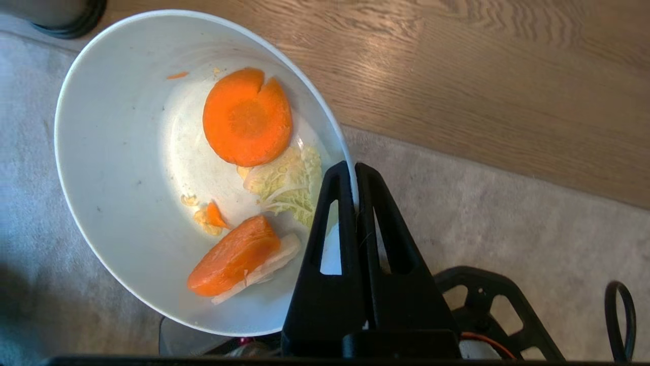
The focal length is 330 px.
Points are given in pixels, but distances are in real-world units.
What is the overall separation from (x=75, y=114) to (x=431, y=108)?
0.704 m

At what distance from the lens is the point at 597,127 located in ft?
2.329

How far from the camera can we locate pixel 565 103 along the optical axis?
27.74 inches

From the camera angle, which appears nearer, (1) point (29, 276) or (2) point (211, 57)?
(2) point (211, 57)

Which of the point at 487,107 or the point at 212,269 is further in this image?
the point at 487,107

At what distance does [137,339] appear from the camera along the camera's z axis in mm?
908

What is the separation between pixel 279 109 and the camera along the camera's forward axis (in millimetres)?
137

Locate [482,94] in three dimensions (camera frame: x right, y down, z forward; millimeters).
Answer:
(342, -198, 714)

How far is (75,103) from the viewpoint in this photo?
0.120 meters

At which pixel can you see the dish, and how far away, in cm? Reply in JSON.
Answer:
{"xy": [127, 178], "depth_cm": 14.6}

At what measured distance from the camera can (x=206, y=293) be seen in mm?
137

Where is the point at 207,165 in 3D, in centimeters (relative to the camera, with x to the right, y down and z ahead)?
(-5.8, -0.9, 15.9)

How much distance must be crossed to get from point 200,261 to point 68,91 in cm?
8.2

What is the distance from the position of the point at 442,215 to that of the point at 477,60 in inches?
13.94

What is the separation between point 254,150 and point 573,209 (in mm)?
860

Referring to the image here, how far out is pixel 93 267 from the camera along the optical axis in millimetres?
868

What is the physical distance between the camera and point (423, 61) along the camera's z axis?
0.709 m

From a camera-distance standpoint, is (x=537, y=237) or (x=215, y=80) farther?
(x=537, y=237)
